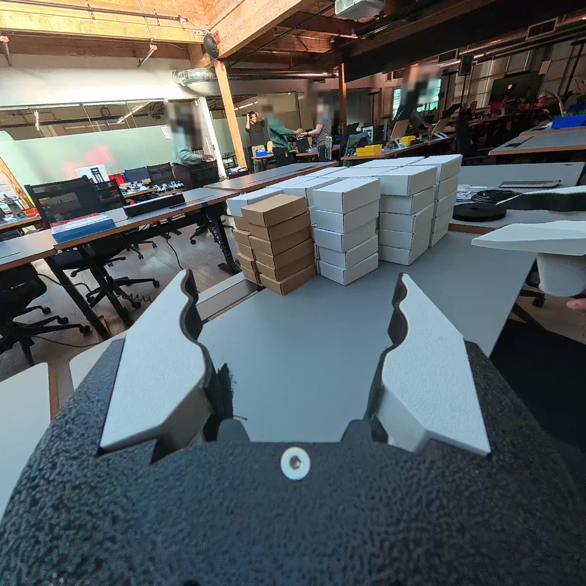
At what distance from the camera does pixel (536,208) appear, in centimeters? Just the number. -> 23
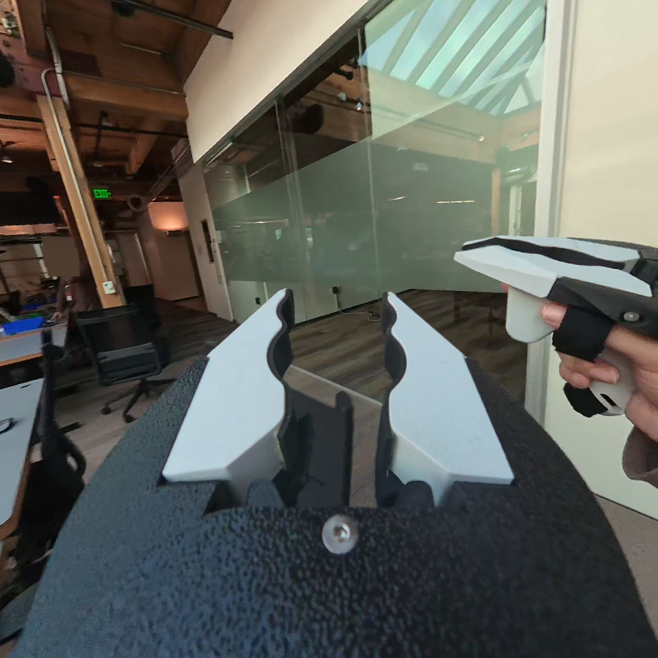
At what distance from the camera does pixel (202,65) appear, in centimeters? Just the number. -> 303
